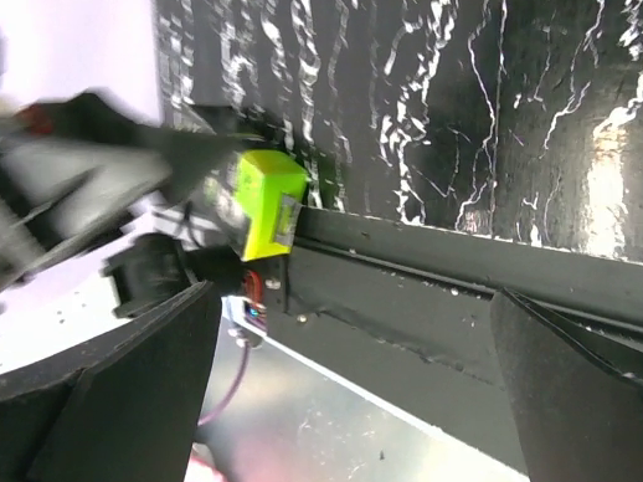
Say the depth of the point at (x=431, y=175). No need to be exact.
14 in
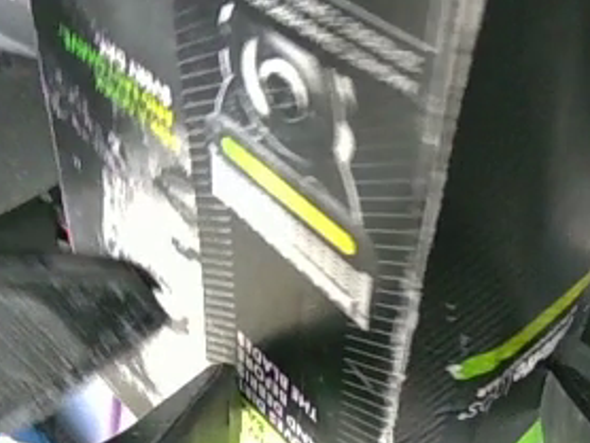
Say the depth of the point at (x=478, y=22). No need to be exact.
3 in
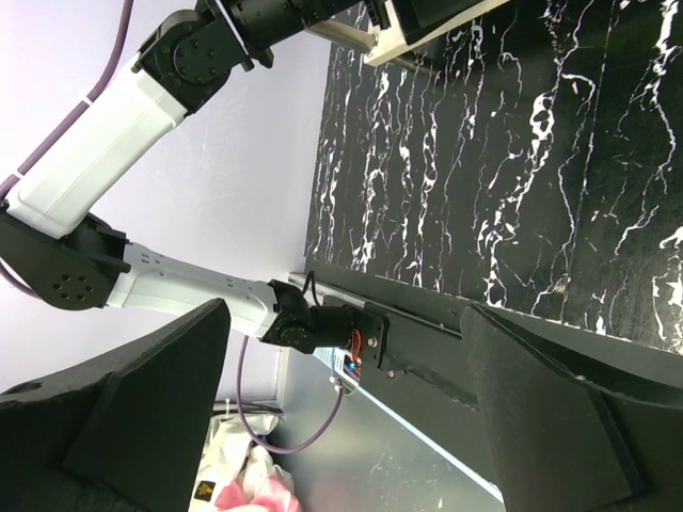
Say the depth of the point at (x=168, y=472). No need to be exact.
4 in
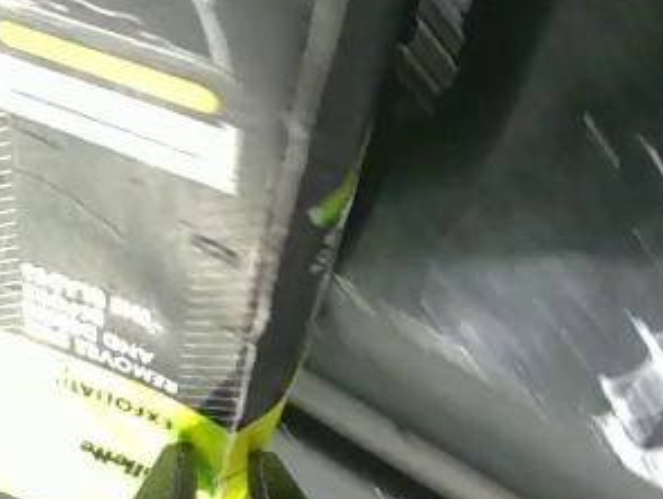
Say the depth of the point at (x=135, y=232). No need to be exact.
5 in
